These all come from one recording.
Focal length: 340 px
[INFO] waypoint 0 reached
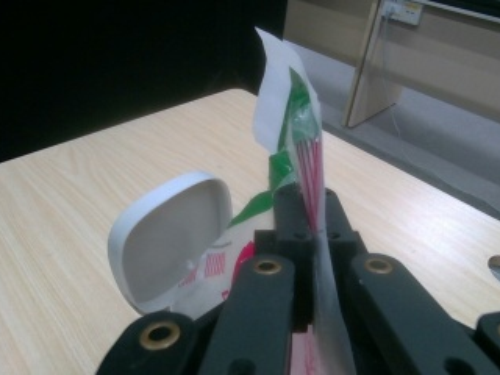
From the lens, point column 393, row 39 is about 152.4 centimeters away.
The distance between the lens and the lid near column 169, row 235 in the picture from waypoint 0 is 18.4 centimeters.
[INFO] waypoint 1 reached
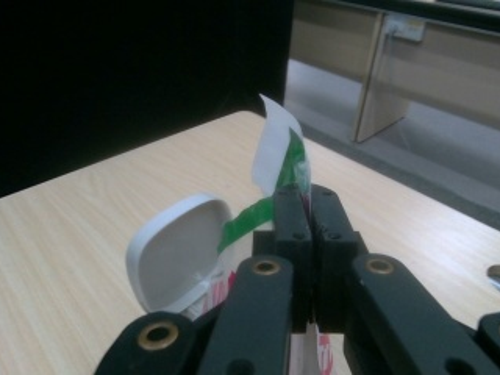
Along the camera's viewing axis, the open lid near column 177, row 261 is 21.6 centimeters out.
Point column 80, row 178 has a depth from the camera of 51.7 centimeters.
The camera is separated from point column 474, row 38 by 131.0 centimeters.
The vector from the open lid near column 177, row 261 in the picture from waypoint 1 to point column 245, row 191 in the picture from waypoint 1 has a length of 29.0 centimeters.
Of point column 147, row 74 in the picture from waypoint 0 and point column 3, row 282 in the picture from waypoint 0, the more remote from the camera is point column 147, row 74 in the picture from waypoint 0.
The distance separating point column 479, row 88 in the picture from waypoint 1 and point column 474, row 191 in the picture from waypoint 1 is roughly 50.8 centimeters.
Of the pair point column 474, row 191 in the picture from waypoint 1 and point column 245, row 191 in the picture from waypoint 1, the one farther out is point column 474, row 191 in the picture from waypoint 1.
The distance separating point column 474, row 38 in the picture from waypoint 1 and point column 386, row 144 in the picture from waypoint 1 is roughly 71.9 centimeters.
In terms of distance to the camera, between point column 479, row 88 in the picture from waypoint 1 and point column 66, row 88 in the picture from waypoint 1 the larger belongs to point column 479, row 88 in the picture from waypoint 1.
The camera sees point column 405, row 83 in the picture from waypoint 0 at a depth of 158.9 centimeters.
